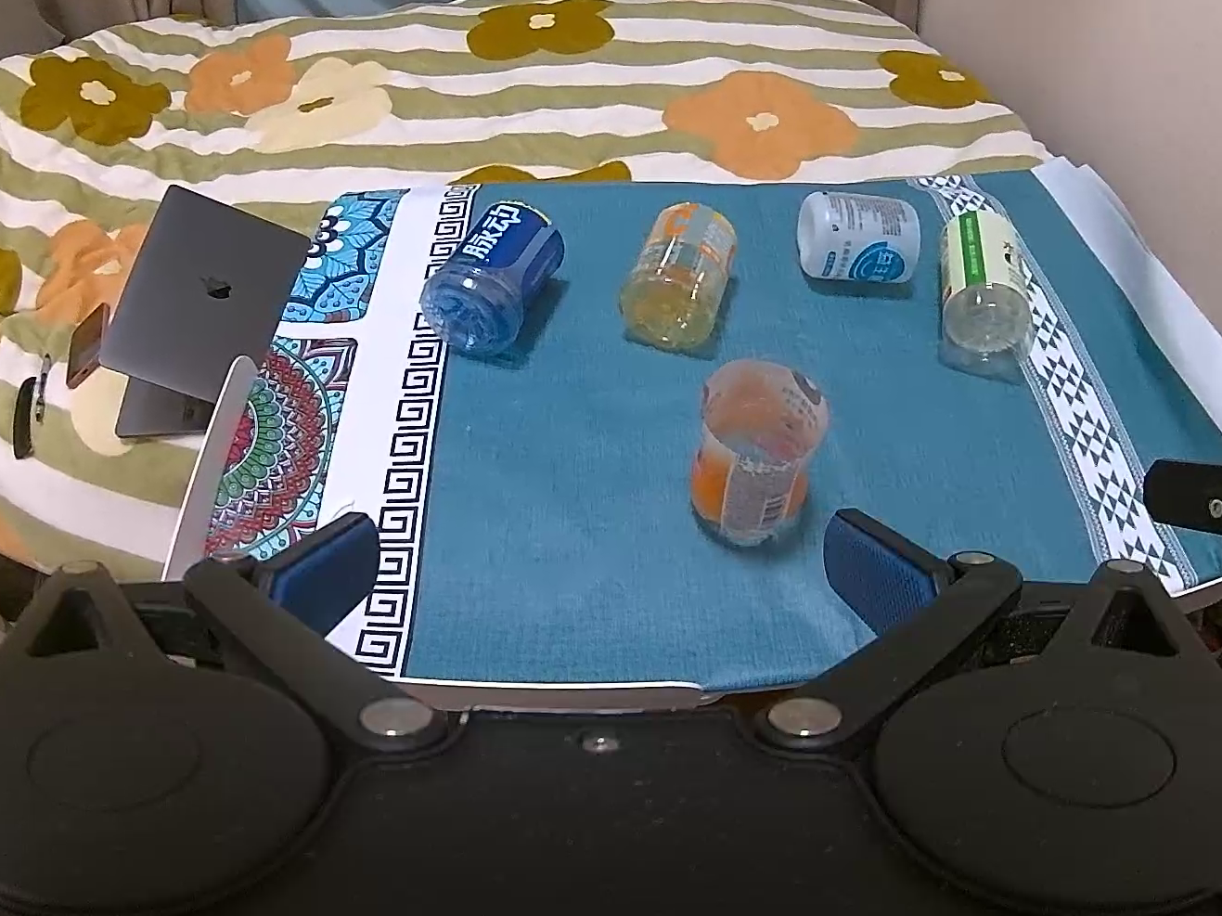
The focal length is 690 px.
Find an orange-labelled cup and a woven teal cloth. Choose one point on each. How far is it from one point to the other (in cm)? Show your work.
Orange-labelled cup: pixel (760, 450), depth ≈ 28.8 cm
Woven teal cloth: pixel (579, 552), depth ≈ 34.7 cm
Gap across the image ≈ 10.0 cm
Depth gap = 34.7 − 28.8 = 5.9 cm
Straight-line distance = √(gap across the image² + depth gap²) = √(10.0² + 5.9²) = 11.6 cm
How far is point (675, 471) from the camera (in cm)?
37.8
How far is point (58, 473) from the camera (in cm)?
60.9
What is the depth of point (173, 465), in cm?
62.7
